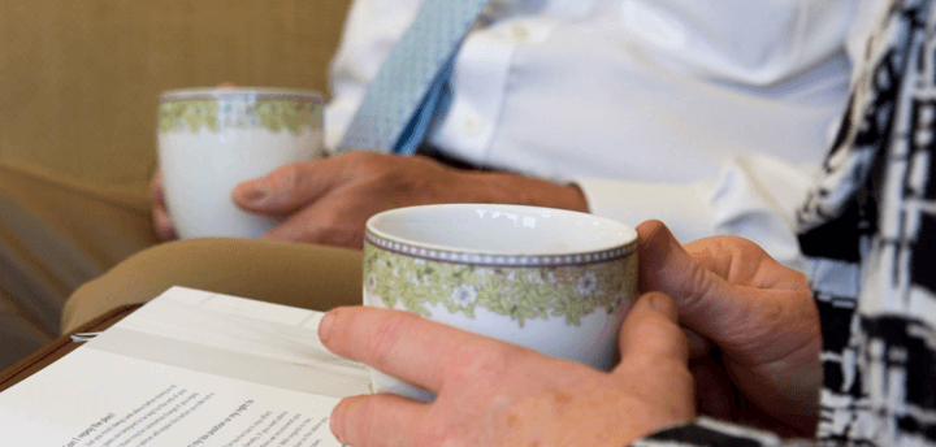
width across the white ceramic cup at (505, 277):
3.5 inches
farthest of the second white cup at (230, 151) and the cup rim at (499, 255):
The second white cup
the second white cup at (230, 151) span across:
3.7 inches
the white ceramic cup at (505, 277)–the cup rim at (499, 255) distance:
0.3 inches
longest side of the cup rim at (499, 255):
3.4 inches
